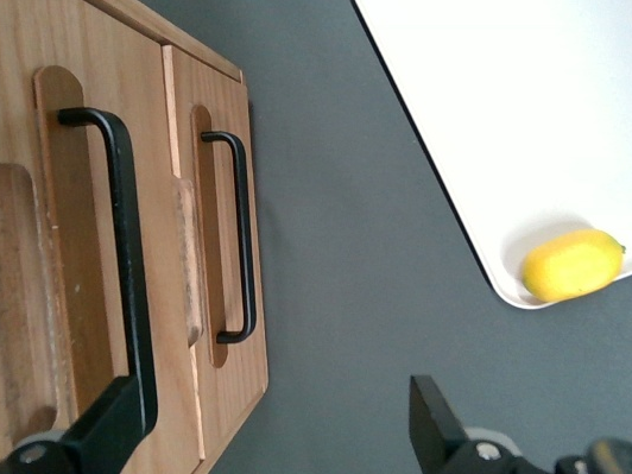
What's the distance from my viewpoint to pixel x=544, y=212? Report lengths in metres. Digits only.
0.427

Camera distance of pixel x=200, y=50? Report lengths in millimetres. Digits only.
365

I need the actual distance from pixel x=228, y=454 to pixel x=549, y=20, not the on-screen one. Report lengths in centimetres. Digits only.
56.0

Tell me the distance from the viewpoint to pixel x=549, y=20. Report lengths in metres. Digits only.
0.405

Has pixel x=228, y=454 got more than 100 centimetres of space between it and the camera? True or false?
False.

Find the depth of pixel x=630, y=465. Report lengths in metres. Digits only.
0.097

